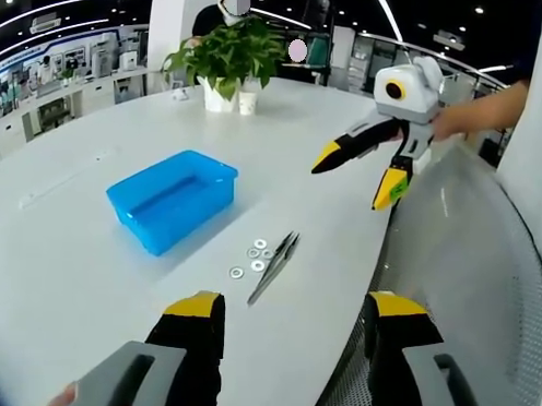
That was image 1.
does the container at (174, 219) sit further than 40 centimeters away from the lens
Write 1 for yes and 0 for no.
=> 0
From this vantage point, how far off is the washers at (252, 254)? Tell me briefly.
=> Depth: 27.8 centimeters.
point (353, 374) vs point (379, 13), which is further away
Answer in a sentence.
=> I think point (379, 13).
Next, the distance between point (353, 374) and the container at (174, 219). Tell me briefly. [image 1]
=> Around 25.8 centimeters, point to point.
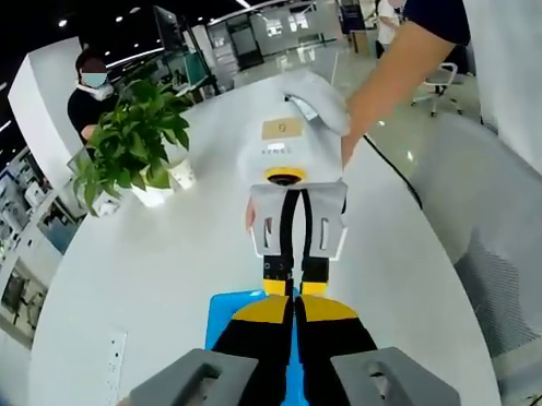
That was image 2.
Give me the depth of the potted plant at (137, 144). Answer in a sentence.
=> It's roughly 43.1 centimeters from the lens.
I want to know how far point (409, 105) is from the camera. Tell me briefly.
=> 215.2 centimeters from the camera.
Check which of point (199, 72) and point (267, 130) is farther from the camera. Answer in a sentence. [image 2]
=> It would be point (199, 72).
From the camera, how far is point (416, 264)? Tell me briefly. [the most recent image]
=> 27.4 centimeters, roughly.
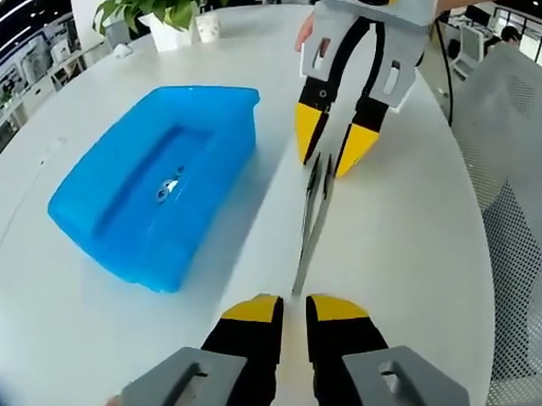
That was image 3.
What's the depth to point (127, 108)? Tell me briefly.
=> About 29.1 centimeters from the camera.
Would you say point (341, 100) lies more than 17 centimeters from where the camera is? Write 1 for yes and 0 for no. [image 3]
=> 1
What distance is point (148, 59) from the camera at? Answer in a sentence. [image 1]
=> Its depth is about 281.2 centimeters.
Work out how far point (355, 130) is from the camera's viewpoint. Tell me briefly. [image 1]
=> Around 26.7 centimeters.
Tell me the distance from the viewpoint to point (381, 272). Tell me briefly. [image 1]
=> Roughly 26.8 centimeters from the viewpoint.
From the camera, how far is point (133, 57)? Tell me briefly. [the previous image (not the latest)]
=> 382.0 centimeters from the camera.
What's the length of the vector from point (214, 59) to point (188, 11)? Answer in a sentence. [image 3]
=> They're about 17.0 centimeters apart.
